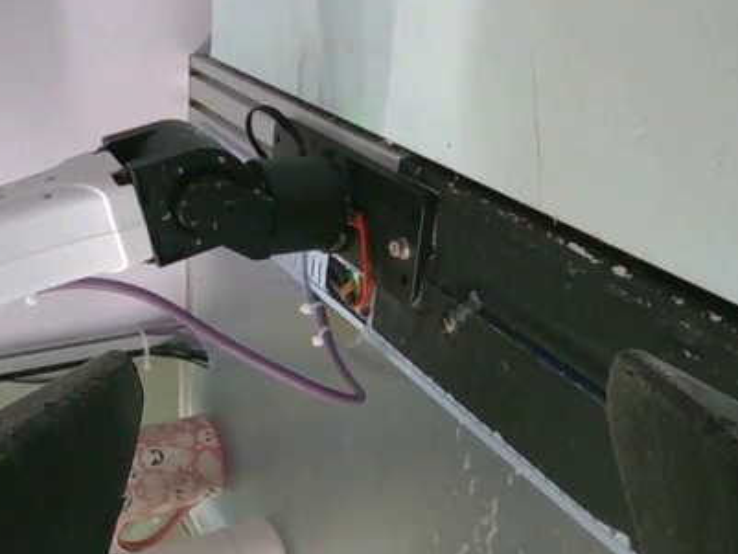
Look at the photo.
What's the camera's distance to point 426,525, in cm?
49.8 centimeters
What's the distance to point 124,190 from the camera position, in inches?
16.8 inches
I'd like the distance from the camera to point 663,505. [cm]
12.0 centimeters
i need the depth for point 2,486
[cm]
9.6 centimeters
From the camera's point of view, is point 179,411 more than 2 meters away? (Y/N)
N
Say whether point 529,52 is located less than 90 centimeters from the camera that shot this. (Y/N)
Y
